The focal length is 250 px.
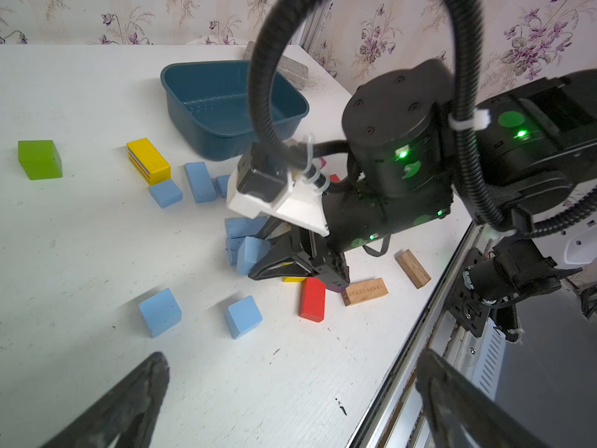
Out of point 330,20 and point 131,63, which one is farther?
point 330,20

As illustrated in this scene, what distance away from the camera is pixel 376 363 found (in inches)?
13.32

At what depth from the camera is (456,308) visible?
1.441ft

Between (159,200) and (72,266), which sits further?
(159,200)

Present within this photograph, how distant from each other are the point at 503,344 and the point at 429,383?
490 millimetres

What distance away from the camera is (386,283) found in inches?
16.41

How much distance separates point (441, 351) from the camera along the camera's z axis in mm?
390

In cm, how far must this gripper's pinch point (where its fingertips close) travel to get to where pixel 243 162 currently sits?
12.5

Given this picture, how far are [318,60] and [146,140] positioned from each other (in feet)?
2.38

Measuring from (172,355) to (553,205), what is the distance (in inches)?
13.20

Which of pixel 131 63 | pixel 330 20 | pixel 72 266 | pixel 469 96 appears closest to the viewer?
pixel 469 96

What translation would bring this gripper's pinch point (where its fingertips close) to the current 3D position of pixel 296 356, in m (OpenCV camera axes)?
(-0.002, 0.099, 0.208)

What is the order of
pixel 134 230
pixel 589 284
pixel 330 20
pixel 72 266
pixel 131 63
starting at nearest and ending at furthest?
pixel 72 266, pixel 134 230, pixel 131 63, pixel 589 284, pixel 330 20

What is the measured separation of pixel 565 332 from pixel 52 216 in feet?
2.90

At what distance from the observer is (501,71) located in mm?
582

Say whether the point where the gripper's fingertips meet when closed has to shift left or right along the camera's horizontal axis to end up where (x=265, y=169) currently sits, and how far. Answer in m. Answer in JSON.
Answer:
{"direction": "left", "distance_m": 0.021}

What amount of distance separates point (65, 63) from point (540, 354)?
941 millimetres

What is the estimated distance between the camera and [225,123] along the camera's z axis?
46.5 cm

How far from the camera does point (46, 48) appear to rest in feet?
1.31

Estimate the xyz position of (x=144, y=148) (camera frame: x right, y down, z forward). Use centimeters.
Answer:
(-21.0, -9.6, 33.6)

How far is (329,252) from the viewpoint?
23.3cm

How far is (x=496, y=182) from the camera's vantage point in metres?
0.16

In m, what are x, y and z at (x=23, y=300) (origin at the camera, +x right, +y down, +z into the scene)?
(-0.259, 0.068, 0.232)

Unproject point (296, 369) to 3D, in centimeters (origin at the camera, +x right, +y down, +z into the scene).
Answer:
(-0.3, 15.9, 29.6)

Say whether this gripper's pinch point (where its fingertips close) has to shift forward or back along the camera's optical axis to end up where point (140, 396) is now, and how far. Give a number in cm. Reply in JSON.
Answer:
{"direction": "back", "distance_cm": 1.8}

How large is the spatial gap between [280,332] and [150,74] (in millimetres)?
489
